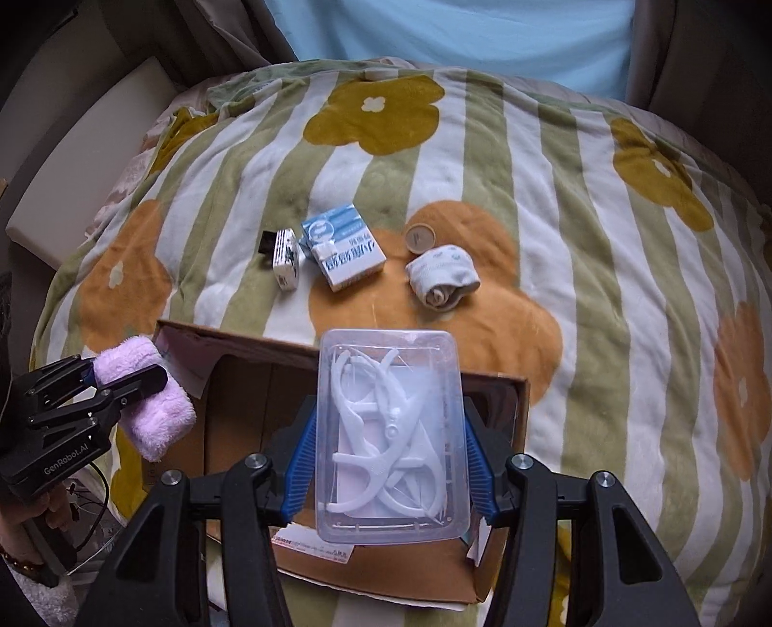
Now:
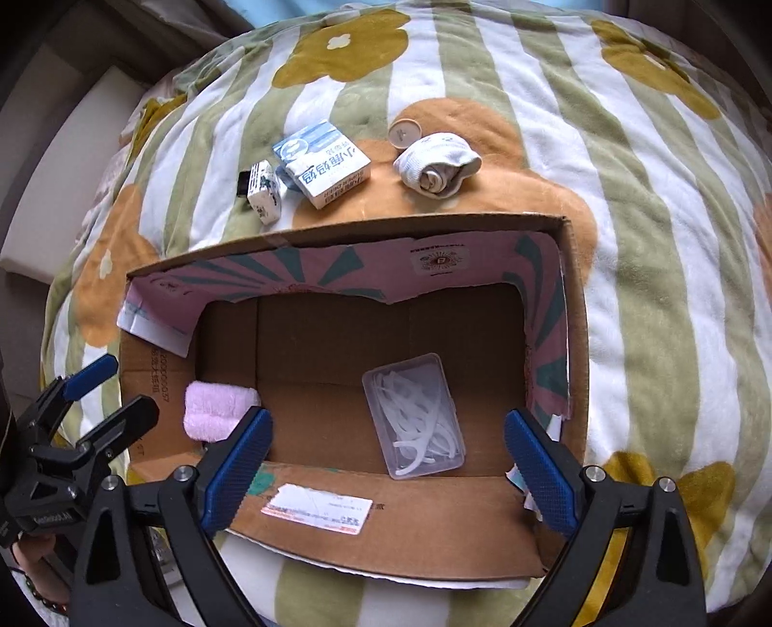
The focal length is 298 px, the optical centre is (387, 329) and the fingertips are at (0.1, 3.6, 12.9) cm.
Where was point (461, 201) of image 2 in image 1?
[455, 315]
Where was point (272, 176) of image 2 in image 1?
[295, 247]
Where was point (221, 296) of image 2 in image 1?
[239, 354]
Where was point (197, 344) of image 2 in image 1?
[210, 390]
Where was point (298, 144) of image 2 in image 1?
[325, 226]
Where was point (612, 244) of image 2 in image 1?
[571, 366]
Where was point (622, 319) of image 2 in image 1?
[566, 425]
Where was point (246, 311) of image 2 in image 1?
[260, 373]
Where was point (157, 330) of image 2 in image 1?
[177, 373]
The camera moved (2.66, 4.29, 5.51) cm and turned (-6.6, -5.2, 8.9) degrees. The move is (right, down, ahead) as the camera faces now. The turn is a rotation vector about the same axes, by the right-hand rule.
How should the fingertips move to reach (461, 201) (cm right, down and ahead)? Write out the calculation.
Same point in image 1: (455, 315)
Lens distortion: too large to triangulate
Estimated depth ≈ 21.2 cm
Right of the camera ≈ 5.7 cm
Down from the camera ≈ -9.9 cm
Offset = (right, down, depth) − fingertips = (5.7, -9.9, 21.2) − (0.1, 3.6, 12.9) = (5.6, -13.5, 8.3) cm
Would the fingertips close on that exact spot? no
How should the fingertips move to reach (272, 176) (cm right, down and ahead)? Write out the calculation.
Same point in image 1: (295, 247)
Lens distortion: too large to triangulate
Estimated depth ≈ 26.3 cm
Right of the camera ≈ -12.0 cm
Down from the camera ≈ -15.9 cm
Offset = (right, down, depth) − fingertips = (-12.0, -15.9, 26.3) − (0.1, 3.6, 12.9) = (-12.1, -19.5, 13.4) cm
Would the fingertips close on that exact spot? no
